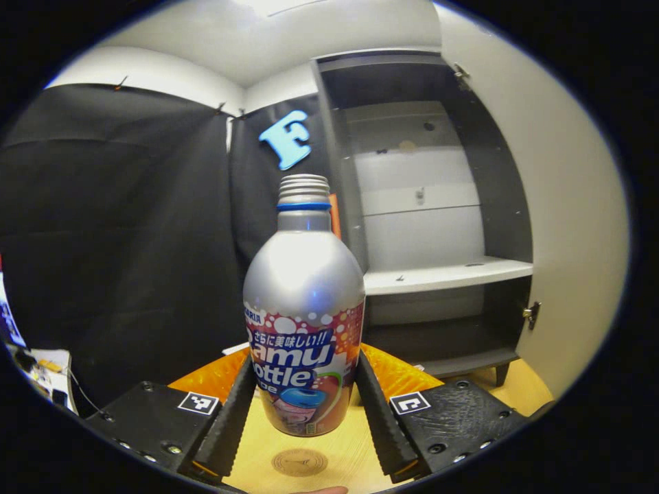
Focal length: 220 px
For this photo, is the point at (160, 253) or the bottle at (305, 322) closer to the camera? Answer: The bottle at (305, 322)
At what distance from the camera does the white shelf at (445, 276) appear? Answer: 31.8 centimetres
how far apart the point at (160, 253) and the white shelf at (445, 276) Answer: 85.8 centimetres
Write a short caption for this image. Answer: Gripper holding a metallic drink bottle
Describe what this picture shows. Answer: A black gripper holds a silver bottle with a colorful label in front of an open cabinet, with dark fabric hung on the walls to the left.
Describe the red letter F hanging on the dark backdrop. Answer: The letter F on the dark backdrop is light blue, not red.
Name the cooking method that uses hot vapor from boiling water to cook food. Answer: Steaming
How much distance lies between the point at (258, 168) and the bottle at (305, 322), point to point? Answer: 97.1 centimetres
